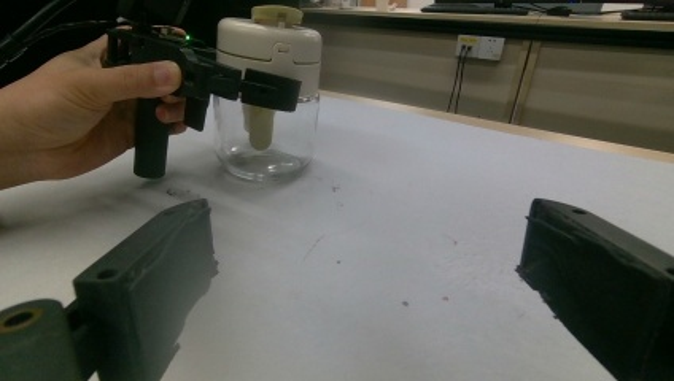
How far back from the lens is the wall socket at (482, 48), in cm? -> Its depth is about 132.3 centimeters.
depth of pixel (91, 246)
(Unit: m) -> I'd say 0.216 meters.
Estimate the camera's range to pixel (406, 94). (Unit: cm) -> Estimated at 155.3 centimeters.
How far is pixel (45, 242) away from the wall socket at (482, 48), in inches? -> Best guess: 57.4 inches.
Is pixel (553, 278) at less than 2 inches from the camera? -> nope
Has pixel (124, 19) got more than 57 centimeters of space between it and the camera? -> nope
